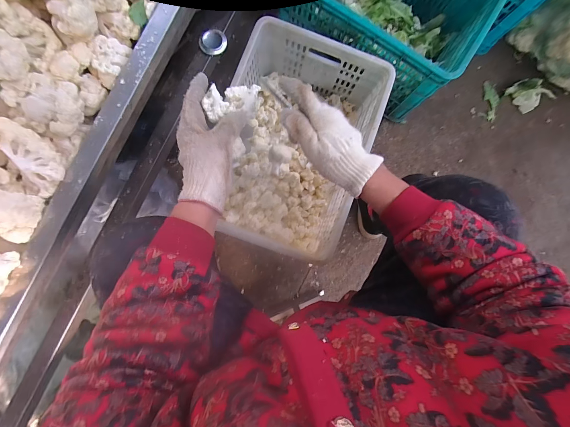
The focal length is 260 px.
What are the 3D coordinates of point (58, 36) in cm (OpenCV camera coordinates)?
(-34.1, -26.6, 39.1)

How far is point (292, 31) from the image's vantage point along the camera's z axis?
62.9 cm

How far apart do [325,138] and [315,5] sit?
57.4 cm

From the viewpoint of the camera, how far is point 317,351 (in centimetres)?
22.4

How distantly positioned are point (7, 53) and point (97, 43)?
0.389ft

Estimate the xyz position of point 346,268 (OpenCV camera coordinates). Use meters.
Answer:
(0.200, 0.181, 0.855)

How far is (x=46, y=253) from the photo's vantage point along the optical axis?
387mm

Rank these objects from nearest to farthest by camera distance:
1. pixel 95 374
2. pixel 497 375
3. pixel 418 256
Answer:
pixel 497 375 → pixel 95 374 → pixel 418 256

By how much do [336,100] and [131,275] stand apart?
28.84 inches

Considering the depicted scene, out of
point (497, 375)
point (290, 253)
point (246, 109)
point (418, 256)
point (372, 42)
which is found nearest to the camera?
point (497, 375)

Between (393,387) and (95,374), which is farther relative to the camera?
(95,374)

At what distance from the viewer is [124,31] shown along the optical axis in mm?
437

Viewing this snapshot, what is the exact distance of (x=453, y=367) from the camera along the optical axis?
0.195 m

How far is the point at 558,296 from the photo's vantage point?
24.2 centimetres

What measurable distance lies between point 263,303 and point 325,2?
2.817 ft

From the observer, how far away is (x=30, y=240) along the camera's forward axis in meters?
0.384

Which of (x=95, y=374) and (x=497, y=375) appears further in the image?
(x=95, y=374)

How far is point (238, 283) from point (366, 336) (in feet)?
2.139

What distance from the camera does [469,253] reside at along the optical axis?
0.290 metres

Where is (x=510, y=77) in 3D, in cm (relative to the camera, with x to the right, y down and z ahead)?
(82.7, -50.0, 95.7)

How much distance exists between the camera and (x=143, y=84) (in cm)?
42.0

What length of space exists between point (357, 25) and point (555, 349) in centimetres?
73.3

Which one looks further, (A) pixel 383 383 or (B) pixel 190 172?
(B) pixel 190 172
